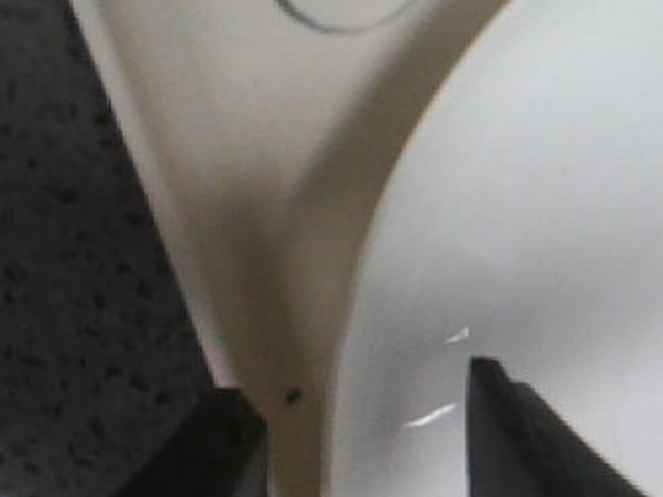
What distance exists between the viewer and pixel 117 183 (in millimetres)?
148

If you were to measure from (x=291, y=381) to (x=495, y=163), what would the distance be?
48 millimetres

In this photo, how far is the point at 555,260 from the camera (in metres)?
0.163

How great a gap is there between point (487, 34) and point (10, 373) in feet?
0.287

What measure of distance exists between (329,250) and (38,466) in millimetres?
55

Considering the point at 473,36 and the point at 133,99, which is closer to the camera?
the point at 133,99

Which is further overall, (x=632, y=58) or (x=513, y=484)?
(x=632, y=58)

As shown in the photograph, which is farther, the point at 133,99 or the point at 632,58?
the point at 632,58

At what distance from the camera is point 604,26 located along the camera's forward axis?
0.517ft

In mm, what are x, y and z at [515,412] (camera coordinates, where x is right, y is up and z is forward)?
(21, -19, 113)

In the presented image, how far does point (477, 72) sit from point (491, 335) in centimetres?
4.4

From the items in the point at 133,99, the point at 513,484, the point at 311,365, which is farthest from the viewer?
the point at 311,365

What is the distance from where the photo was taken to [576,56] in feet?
0.517

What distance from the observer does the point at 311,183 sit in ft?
0.500

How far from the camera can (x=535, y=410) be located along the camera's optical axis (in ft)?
0.380

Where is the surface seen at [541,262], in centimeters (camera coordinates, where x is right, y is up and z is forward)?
(3.5, -0.2, 16.2)

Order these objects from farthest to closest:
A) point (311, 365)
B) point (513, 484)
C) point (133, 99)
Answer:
point (311, 365)
point (133, 99)
point (513, 484)

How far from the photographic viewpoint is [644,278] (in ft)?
0.547

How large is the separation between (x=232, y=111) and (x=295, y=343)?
3.8 centimetres

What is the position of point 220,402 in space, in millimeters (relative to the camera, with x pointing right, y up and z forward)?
(-13, -19, 118)

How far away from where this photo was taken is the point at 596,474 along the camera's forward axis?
97 mm

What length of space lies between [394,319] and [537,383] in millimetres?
29

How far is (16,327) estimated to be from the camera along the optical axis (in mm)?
147
